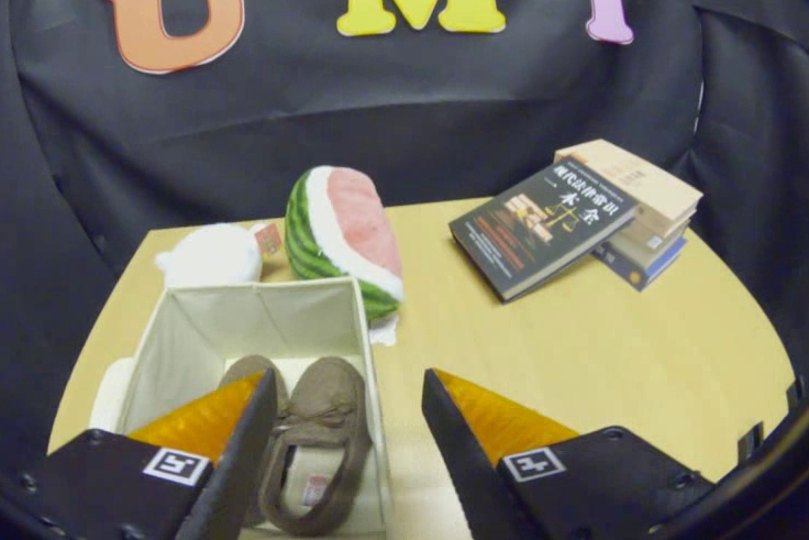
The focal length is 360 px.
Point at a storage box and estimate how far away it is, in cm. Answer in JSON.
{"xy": [294, 322], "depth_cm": 34.6}
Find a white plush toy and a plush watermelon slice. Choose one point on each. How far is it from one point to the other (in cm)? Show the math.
White plush toy: at (215, 256), depth ≈ 45.2 cm
Plush watermelon slice: at (337, 223), depth ≈ 44.2 cm
Gap in the image plane ≈ 17.6 cm
Depth gap = 45.2 − 44.2 = 1.0 cm
Total distance = √(gap in the image plane² + depth gap²) = √(17.6² + 1.0²) = 17.6 cm
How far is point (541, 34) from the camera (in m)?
0.612
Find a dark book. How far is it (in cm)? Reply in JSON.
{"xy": [539, 227], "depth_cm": 48.8}
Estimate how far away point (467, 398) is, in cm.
11.1
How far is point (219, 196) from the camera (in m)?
0.765
